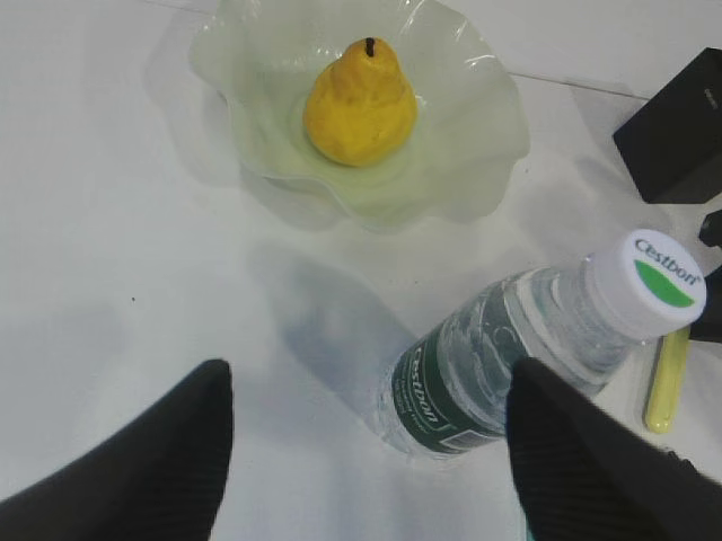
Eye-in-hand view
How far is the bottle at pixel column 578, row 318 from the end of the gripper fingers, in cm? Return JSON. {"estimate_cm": 9.4}
